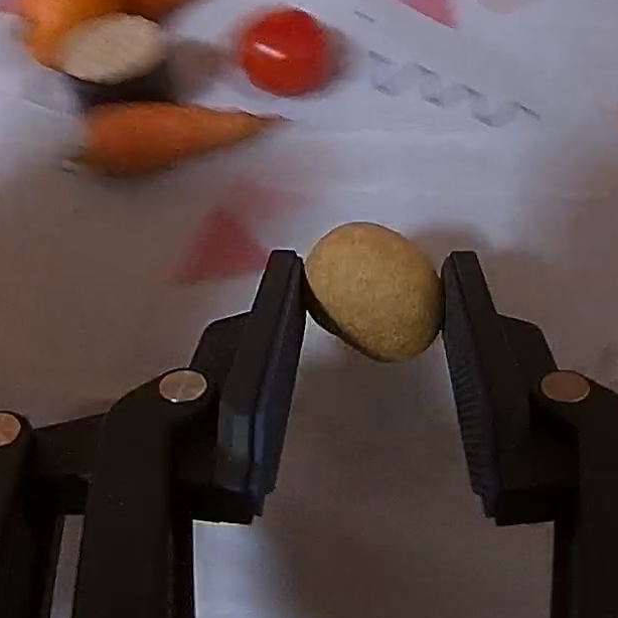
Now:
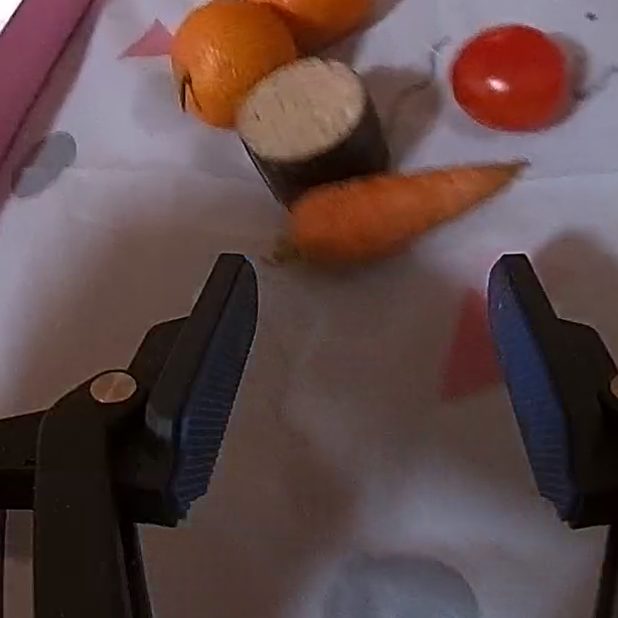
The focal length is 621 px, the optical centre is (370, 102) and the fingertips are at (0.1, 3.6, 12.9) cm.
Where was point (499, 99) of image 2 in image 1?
[270, 65]
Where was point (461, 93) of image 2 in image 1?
[243, 59]
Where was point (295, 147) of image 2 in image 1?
[96, 72]
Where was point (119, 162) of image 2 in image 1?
out of view
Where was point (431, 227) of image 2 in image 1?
[196, 153]
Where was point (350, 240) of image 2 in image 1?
[124, 149]
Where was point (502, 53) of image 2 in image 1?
[277, 29]
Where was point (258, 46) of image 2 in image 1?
[88, 1]
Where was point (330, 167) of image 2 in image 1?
[122, 93]
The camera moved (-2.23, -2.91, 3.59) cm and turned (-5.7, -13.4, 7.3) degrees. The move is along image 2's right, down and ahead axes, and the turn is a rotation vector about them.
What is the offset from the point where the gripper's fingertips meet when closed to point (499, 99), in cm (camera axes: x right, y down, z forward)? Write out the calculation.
Match in image 1: (270, 65)
Lens distortion: small
Without the rotation = (270, 65) rotated by (5.7, 13.4, -7.3) degrees = (408, 7)
Disparity in y = 7 - 99 = -92 px
Pixels from centre = 7 - 102 = -95 px
Depth = (focal length · move down - pixels from centre · move ahead) / disparity = (621 · (-2.91) - (-95) · 3.59) / (-92) = (-1807.11 - (-341.05)) / (-92) = -1466.06 / (-92) = 15.9 cm
Right of the camera = (x - centre x) · depth / focal length = (499 - 370) · 15.9 / 621 = 3.3 cm
Down from the camera = (y - centre y) · depth / focal length = (99 - 102) · 15.9 / 621 = -0.1 cm
From the fingertips = (right, down, depth) - fingertips = (3.3, -0.1, 15.9) - (0.1, 3.6, 12.9) = (3.2, -3.7, 3.0) cm
Would closing now pinch that exact spot? no
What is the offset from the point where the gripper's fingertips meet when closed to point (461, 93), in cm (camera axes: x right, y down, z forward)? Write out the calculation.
Match in image 1: (243, 59)
Lens distortion: small
Without the rotation = (243, 59) rotated by (5.7, 13.4, -7.3) degrees = (381, 5)
Disparity in y = 5 - 93 = -88 px
Pixels from centre = 5 - 102 = -97 px
Depth = (focal length · move down - pixels from centre · move ahead) / disparity = (621 · (-2.91) - (-97) · 3.59) / (-88) = (-1807.11 - (-348.23)) / (-88) = -1458.88 / (-88) = 16.6 cm
Right of the camera = (x - centre x) · depth / focal length = (461 - 370) · 16.6 / 621 = 2.4 cm
Down from the camera = (y - centre y) · depth / focal length = (93 - 102) · 16.6 / 621 = -0.2 cm
From the fingertips = (right, down, depth) - fingertips = (2.4, -0.2, 16.6) - (0.1, 3.6, 12.9) = (2.3, -3.8, 3.7) cm
Would closing now pinch that exact spot? no
